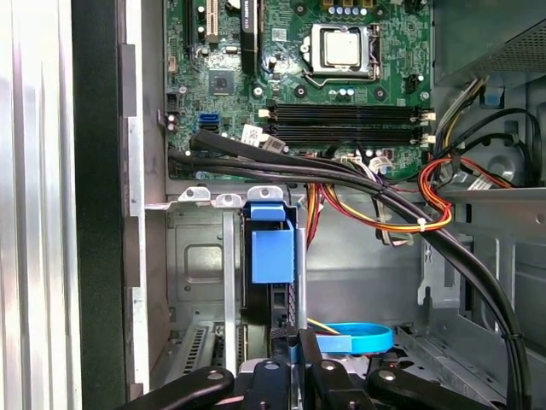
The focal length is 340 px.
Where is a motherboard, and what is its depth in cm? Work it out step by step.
Pixel: (293, 77)
Endpoints: (165, 89), (430, 89)
Apparent size = 430 - 165 = 265 px
Actual size ≈ 24.8 cm
Depth = focal length * actual size / apparent size = 340 * 24.8 / 265 = 31.8 cm
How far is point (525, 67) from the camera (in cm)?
28.6
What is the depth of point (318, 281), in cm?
33.3
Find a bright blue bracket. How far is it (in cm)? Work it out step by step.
Pixel: (274, 247)
Endpoints: (271, 202), (274, 282)
Apparent size = sqrt((274 - 271)^2 + (282 - 202)^2) = 80 px
Actual size ≈ 4.0 cm
Depth = focal length * actual size / apparent size = 340 * 4.0 / 80 = 17.0 cm
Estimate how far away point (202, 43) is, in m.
0.30
